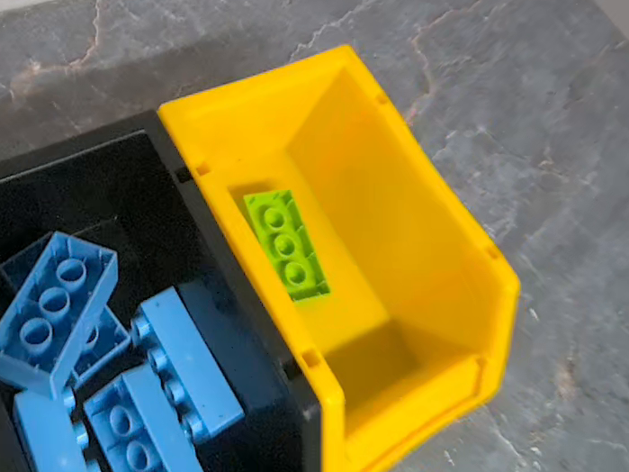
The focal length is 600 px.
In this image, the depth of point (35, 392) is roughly 224 mm.
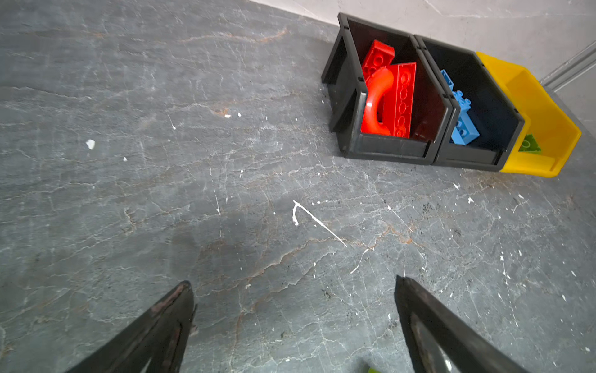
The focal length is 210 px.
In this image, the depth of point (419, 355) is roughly 81 mm.
